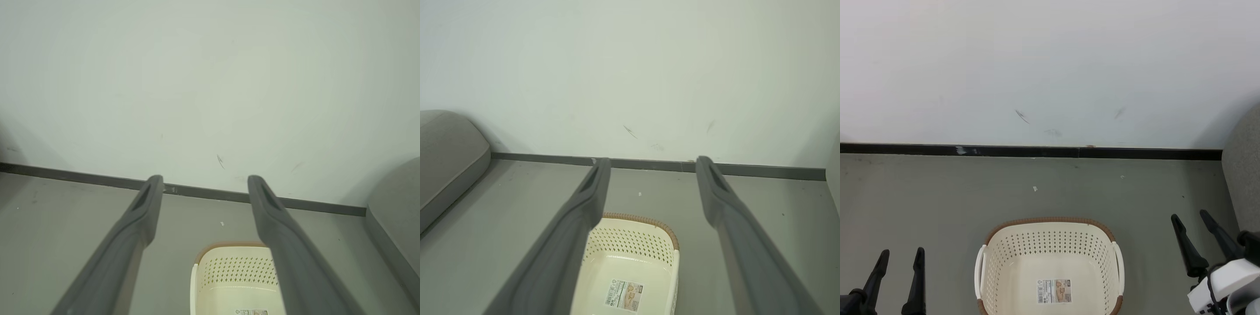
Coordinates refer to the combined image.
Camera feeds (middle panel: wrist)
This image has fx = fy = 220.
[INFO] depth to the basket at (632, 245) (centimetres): 51.7
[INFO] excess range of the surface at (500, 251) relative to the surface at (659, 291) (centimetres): 20.8
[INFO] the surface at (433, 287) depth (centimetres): 62.7
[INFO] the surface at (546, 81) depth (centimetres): 65.0
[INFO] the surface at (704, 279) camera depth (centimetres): 46.0
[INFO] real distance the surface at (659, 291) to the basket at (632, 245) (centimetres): 11.1
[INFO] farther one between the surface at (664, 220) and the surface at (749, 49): surface at (664, 220)
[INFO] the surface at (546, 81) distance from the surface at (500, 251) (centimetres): 53.2
